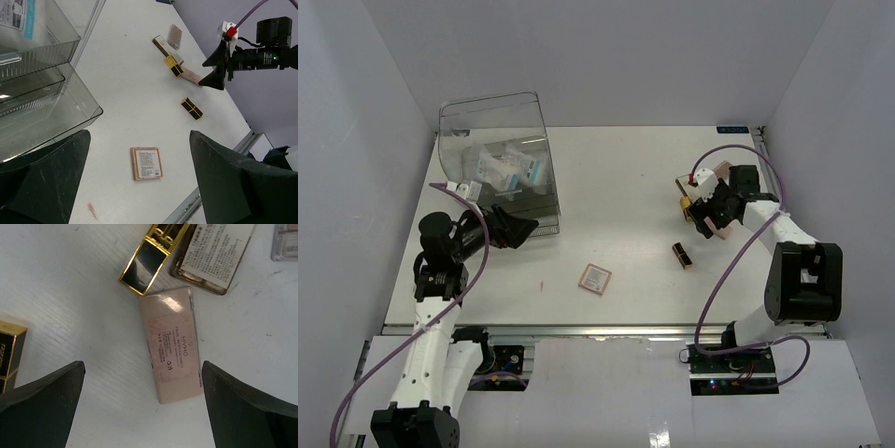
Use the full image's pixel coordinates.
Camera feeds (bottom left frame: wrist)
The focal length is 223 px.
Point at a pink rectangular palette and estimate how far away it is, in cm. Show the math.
Pixel: (171, 346)
Endpoints: (149, 349), (197, 341)
Span in pixels = √((197 - 149)² + (349 - 341)²) = 49 px
Physical span ≈ 4.4 cm
Depth = focal length × physical span / span in pixels = 223 × 4.4 / 49 = 20.0 cm
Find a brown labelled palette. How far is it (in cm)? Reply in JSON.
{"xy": [220, 245], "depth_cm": 17.7}
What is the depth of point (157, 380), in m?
0.206
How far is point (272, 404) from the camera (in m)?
0.078
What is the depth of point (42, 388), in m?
0.094
